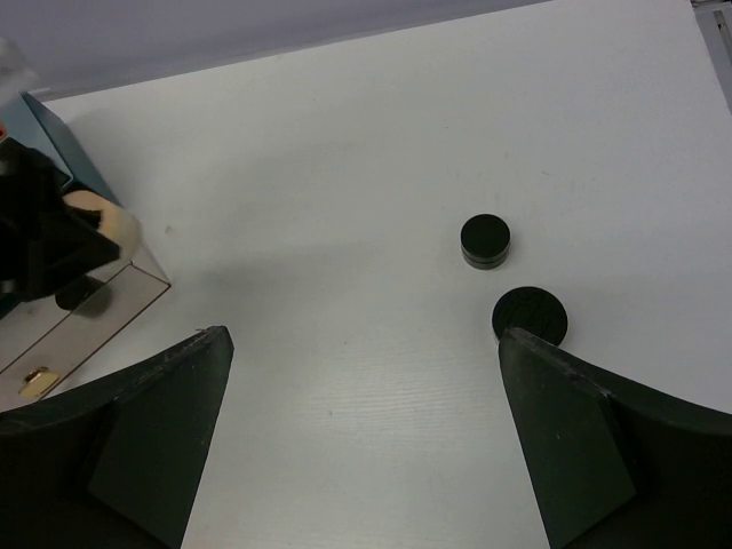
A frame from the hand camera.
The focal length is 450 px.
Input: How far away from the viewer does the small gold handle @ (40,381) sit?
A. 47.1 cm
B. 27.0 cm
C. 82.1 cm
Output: A
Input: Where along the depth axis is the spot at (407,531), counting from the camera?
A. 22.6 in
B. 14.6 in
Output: B
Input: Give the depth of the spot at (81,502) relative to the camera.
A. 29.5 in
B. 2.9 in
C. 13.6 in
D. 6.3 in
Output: B
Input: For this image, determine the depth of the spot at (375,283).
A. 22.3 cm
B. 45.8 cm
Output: B
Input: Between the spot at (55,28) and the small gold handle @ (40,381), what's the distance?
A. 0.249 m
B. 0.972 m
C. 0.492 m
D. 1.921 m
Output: C
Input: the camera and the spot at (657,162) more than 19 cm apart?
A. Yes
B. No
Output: A
